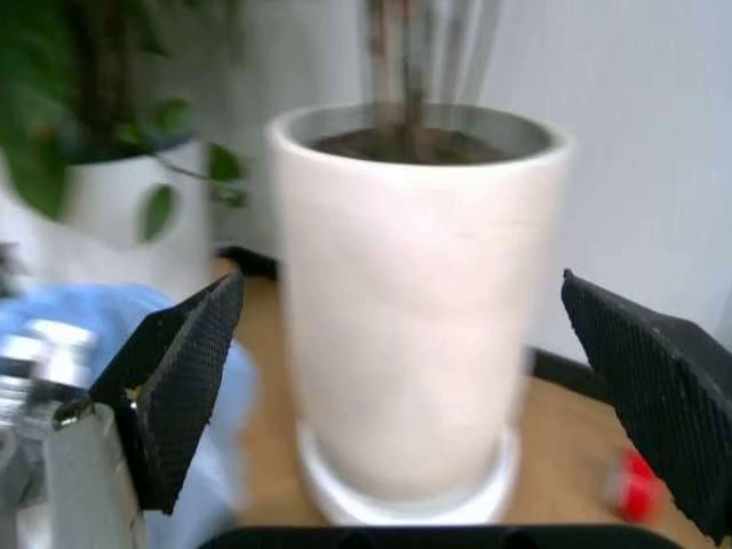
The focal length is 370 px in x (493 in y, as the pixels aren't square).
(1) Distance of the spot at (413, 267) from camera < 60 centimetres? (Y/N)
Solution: Y
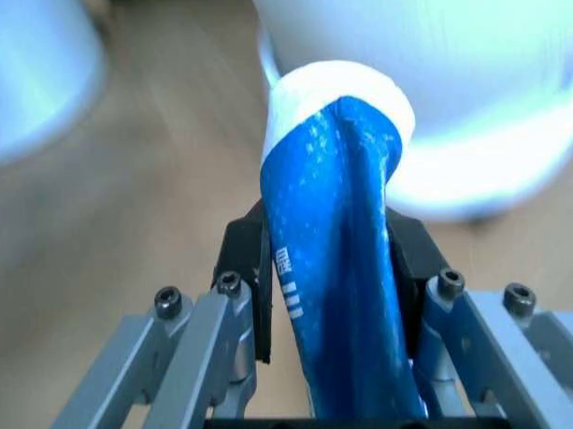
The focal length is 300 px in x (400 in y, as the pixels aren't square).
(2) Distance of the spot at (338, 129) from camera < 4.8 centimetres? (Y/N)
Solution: N
